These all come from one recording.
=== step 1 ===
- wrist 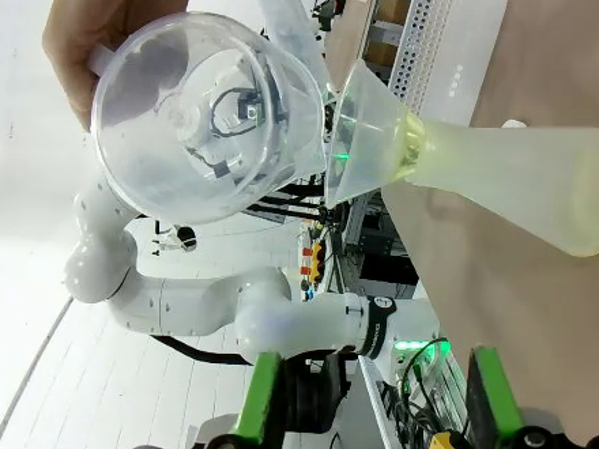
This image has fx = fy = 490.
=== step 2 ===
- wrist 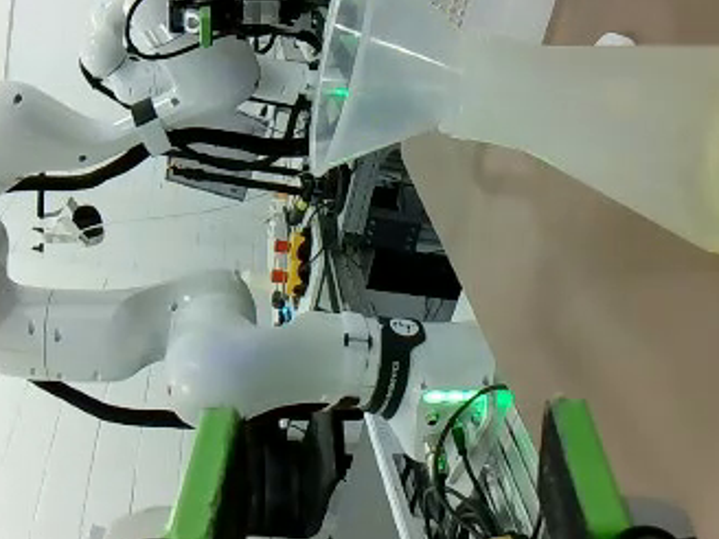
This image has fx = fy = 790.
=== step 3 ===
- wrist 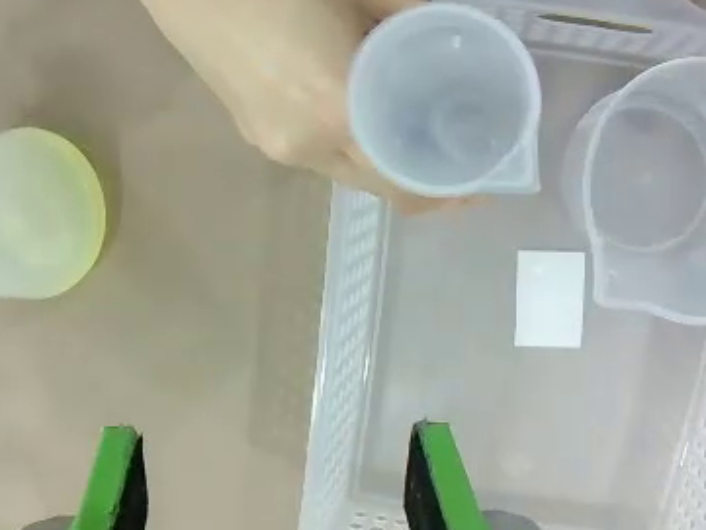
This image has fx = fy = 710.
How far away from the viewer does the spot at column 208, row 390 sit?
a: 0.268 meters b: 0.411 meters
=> b: 0.411 meters
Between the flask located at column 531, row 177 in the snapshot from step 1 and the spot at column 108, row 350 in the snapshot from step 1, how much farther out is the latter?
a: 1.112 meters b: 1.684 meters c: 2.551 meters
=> c: 2.551 meters
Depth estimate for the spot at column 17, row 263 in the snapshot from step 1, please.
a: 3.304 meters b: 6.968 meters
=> a: 3.304 meters
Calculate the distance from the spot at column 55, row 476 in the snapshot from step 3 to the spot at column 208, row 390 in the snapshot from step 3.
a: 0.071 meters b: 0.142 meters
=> b: 0.142 meters
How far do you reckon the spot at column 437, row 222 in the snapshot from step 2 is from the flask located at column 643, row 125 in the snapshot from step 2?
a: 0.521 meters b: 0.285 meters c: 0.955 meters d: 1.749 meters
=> a: 0.521 meters
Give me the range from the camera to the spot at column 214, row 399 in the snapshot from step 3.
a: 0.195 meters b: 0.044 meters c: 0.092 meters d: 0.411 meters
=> d: 0.411 meters
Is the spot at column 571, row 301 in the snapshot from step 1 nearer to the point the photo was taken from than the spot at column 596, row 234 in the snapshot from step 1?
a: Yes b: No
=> b: No
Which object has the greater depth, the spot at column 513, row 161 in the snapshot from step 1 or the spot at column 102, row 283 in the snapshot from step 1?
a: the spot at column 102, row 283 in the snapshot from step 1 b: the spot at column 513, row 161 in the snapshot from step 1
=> a: the spot at column 102, row 283 in the snapshot from step 1
